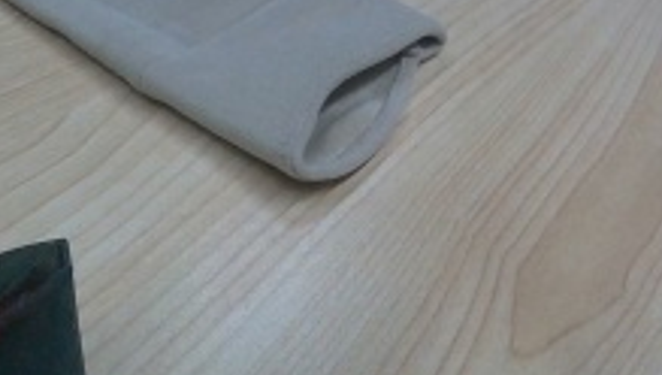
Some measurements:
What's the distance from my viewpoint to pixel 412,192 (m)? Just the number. 0.168
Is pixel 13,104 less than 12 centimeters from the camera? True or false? False.
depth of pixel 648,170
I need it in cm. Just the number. 18.0
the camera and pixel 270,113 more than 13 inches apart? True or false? False.
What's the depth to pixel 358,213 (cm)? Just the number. 16.2
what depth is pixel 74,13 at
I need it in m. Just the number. 0.210
